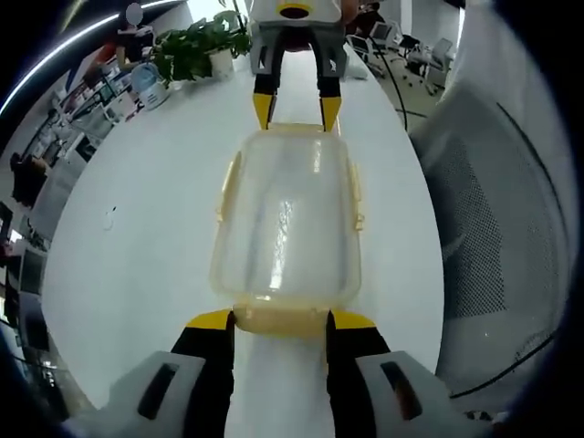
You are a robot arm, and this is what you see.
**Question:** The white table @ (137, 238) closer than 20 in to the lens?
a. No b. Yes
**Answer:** b

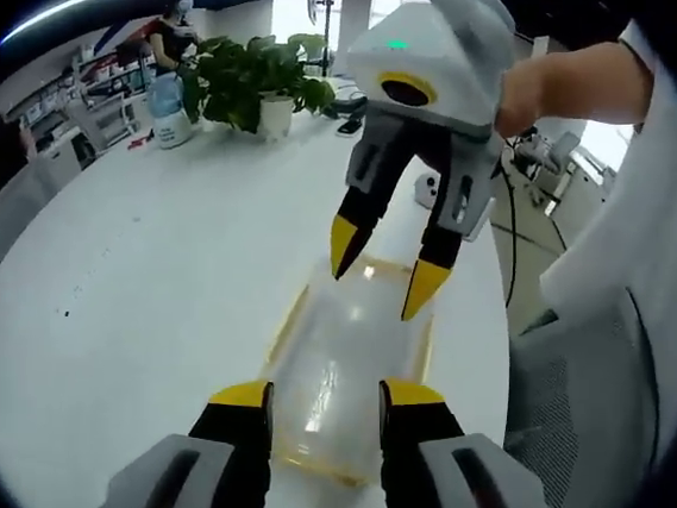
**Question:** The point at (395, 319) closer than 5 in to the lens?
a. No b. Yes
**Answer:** a

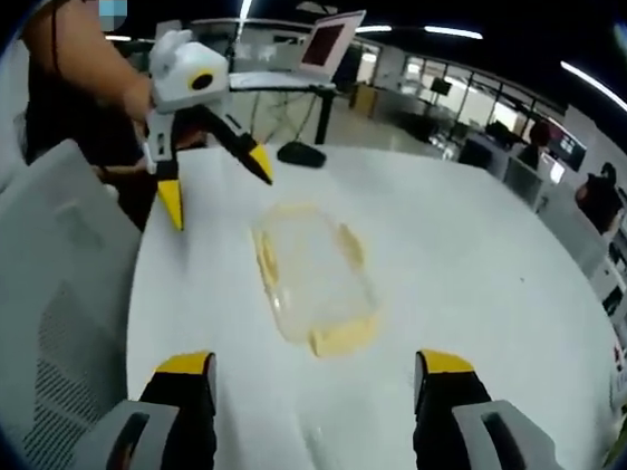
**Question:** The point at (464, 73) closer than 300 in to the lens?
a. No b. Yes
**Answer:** b

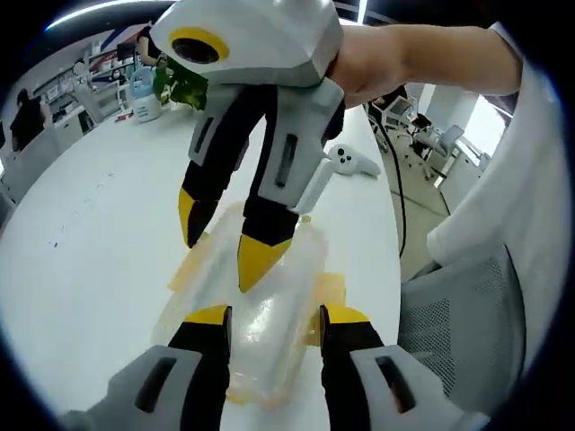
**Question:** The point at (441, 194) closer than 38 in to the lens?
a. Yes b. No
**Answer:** b

